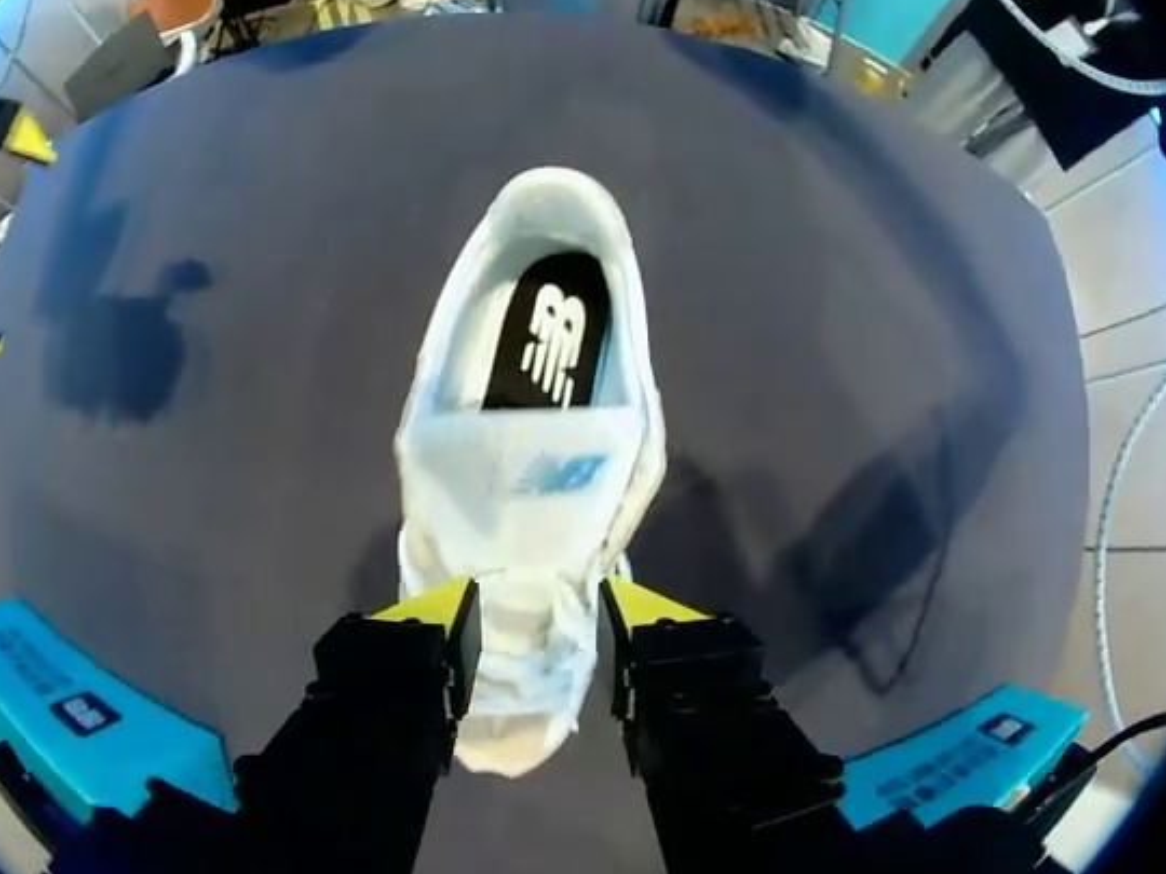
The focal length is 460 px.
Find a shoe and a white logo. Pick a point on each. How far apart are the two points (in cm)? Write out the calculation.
Shoe: pixel (532, 424), depth ~ 16.0 cm
White logo: pixel (560, 318), depth ~ 21.3 cm
Gap in the image plane ~ 4.9 cm
Depth gap = 21.3 - 16.0 = 5.3 cm
Total distance = sqrt(gap in the image plane**2 + depth gap**2) = sqrt(4.9**2 + 5.3**2) = 7.2 cm
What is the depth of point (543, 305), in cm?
21.2
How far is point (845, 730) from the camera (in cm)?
22.3
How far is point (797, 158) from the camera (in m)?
0.29
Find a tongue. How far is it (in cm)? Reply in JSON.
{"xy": [560, 469], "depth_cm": 15.6}
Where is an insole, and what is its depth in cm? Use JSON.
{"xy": [547, 365], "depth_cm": 21.5}
